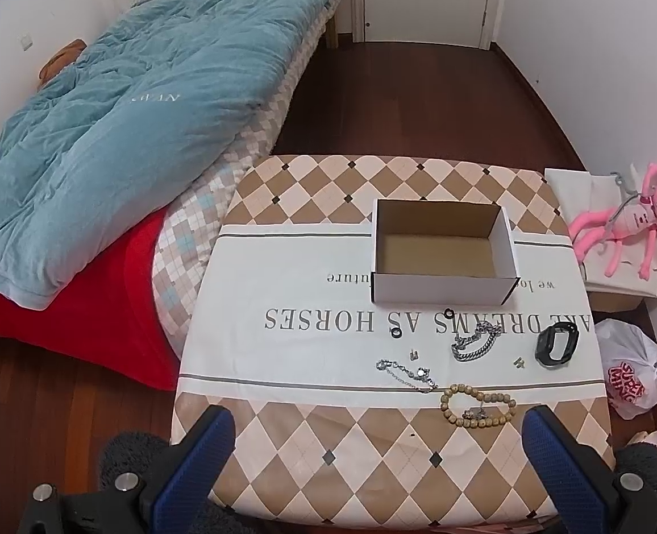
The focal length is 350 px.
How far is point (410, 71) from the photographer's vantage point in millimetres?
1705

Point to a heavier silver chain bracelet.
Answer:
(475, 342)

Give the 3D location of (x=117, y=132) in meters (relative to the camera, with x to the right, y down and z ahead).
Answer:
(-0.350, -0.225, 0.466)

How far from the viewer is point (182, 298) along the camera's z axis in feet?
1.601

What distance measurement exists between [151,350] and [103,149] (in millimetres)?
341

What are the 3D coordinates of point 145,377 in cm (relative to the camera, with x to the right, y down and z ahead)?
(-38.3, 21.0, 62.0)

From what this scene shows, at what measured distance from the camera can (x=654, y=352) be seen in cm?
56.8

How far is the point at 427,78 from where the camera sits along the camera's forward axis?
64.87 inches

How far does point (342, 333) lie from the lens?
431mm

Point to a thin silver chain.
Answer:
(405, 374)

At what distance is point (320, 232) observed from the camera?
52.5 cm

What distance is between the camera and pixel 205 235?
0.542m

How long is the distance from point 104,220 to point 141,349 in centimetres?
23.7

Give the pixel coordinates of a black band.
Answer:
[557,345]

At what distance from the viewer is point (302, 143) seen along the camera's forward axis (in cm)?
137.4

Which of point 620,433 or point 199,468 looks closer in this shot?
point 199,468

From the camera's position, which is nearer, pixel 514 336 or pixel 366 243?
pixel 514 336

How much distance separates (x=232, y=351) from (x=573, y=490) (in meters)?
0.421

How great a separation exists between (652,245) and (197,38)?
1496mm

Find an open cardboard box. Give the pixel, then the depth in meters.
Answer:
(445, 252), 0.479 meters

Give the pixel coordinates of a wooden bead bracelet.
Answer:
(478, 404)

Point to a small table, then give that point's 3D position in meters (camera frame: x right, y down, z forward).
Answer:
(283,465), at (-0.057, 0.221, 0.348)

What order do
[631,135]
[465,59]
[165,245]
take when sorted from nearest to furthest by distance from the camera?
1. [165,245]
2. [631,135]
3. [465,59]
